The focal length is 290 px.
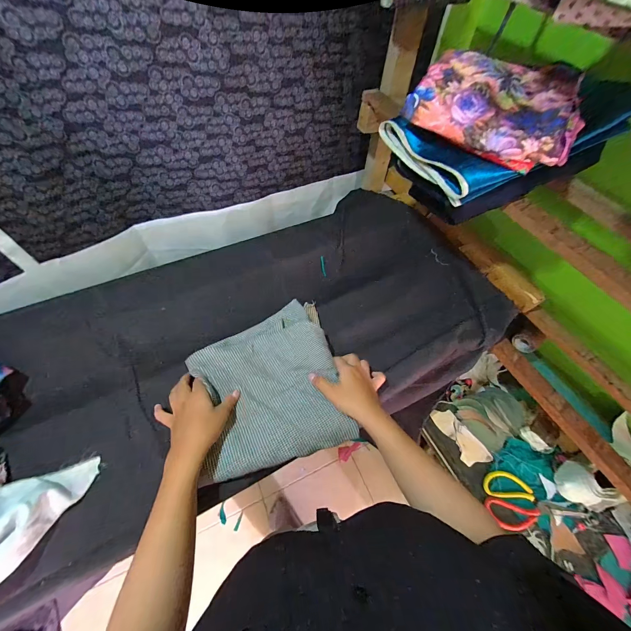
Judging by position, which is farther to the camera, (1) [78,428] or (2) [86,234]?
(2) [86,234]

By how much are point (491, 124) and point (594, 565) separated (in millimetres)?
883

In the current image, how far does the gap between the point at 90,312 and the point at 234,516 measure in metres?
0.980

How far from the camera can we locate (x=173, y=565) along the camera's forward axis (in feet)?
1.036

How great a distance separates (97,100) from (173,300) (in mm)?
388

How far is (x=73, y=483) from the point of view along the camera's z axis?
0.399 meters

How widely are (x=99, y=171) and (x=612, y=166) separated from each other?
1.201m

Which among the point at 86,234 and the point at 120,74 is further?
the point at 86,234

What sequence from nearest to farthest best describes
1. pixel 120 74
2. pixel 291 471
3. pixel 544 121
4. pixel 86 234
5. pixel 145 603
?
pixel 145 603
pixel 544 121
pixel 120 74
pixel 86 234
pixel 291 471

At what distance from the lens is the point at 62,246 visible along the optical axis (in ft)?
2.165

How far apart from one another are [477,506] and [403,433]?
0.112 meters

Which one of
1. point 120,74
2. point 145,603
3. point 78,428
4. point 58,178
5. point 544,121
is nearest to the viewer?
point 145,603

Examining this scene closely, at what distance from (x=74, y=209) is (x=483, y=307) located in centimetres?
90.0

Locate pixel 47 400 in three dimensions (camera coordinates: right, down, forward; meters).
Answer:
(-0.448, 0.142, 0.479)

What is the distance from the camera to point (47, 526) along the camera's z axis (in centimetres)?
36.7

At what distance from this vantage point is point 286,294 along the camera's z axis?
0.640m

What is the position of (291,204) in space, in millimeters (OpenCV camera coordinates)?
(-74, -348, 902)

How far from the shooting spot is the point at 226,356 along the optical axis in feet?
1.631

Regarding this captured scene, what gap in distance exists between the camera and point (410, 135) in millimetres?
487

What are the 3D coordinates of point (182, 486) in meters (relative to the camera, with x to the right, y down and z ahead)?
(-0.162, 0.208, 0.349)

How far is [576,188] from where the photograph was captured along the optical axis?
1.674 ft

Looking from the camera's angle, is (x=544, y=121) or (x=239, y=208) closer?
(x=544, y=121)

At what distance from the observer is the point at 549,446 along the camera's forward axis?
689 millimetres
